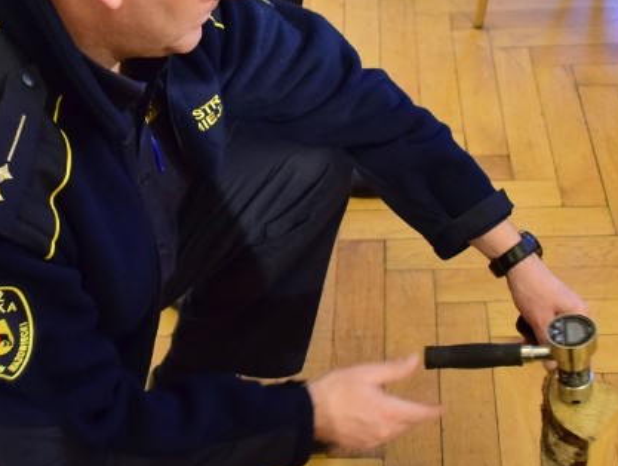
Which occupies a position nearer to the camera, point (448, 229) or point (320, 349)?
point (448, 229)

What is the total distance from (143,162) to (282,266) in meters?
0.39

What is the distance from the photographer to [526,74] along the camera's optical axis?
110 inches

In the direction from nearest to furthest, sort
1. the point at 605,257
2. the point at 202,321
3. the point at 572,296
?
the point at 572,296 → the point at 202,321 → the point at 605,257

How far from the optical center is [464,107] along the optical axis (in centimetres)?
270

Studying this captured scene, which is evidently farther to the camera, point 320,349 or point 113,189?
point 320,349

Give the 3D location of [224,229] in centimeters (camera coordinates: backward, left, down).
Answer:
(-179, 14, -1)

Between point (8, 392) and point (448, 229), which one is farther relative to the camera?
point (448, 229)

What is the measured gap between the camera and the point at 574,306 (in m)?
1.57

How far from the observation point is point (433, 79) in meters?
2.79

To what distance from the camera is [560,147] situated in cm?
257

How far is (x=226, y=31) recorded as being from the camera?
5.49 ft

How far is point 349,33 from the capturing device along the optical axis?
2961 mm

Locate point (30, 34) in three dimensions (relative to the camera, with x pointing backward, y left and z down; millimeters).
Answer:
(-1269, 323, -230)

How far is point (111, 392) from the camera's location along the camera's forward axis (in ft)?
4.38

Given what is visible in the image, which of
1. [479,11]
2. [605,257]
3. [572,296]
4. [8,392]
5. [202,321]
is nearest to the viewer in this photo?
[8,392]

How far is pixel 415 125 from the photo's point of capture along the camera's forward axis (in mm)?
1705

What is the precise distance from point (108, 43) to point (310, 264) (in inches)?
26.1

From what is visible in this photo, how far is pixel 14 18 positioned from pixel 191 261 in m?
0.63

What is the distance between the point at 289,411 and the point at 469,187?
1.53ft

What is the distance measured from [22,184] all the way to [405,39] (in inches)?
72.2

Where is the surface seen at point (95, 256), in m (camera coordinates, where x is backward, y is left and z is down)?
(-1.37, 0.26, 0.03)

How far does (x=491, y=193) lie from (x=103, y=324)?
1.94ft
